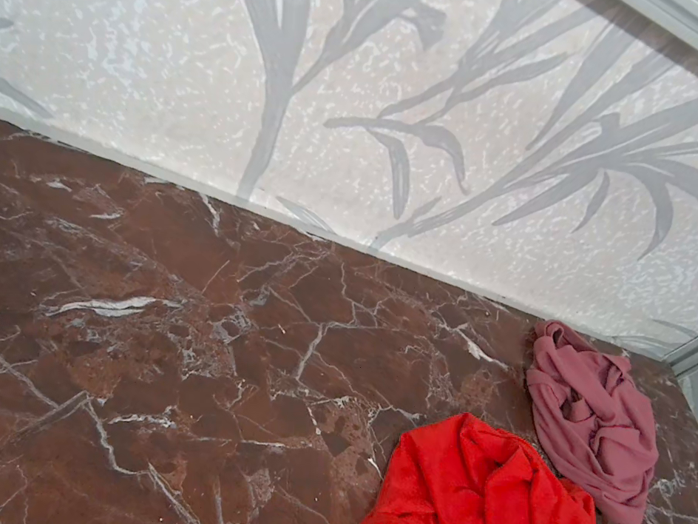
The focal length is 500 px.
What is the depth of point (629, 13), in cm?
50.1
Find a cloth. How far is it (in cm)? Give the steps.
Position in the image: (594, 422)
Opposite edges: (579, 334), (611, 521)
Apparent size = sqrt((611 - 579)**2 + (521 - 334)**2) = 190 px
Actual size ~ 24.6 cm
Depth = focal length * actual size / apparent size = 500 * 24.6 / 190 = 64.7 cm
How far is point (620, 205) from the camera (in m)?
0.67
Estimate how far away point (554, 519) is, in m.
0.49
